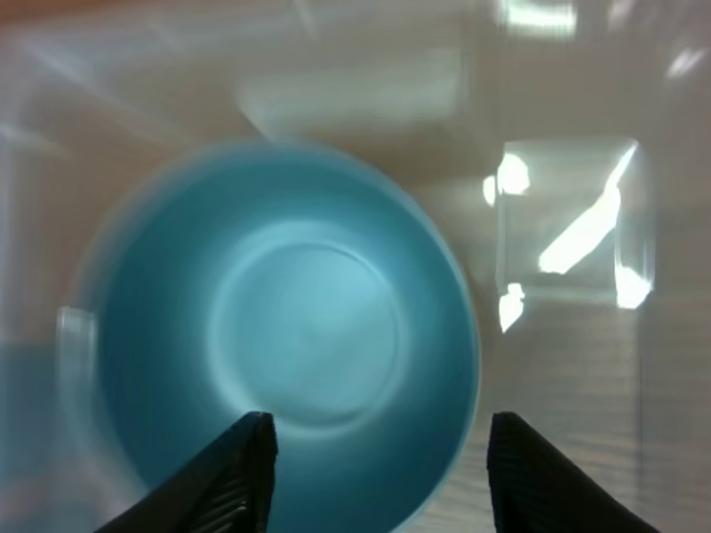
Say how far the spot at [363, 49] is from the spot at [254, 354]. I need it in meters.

Best guess: 0.189 meters.

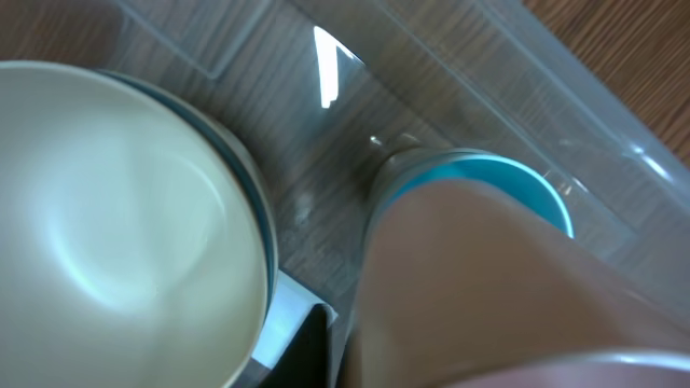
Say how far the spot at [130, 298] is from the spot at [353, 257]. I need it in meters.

Best guess: 0.143 meters.

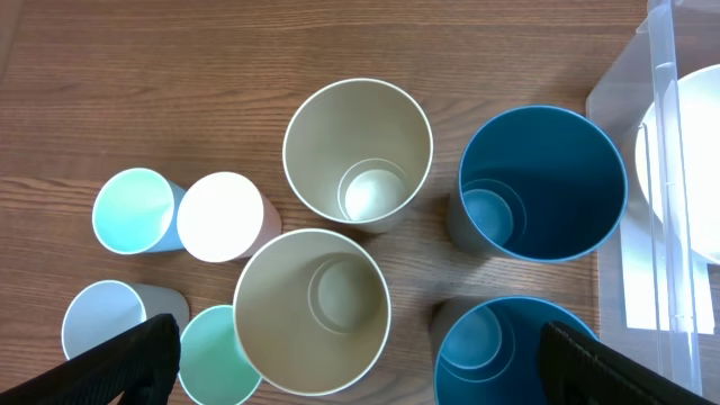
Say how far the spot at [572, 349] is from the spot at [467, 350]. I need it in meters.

Best guess: 0.269 meters.

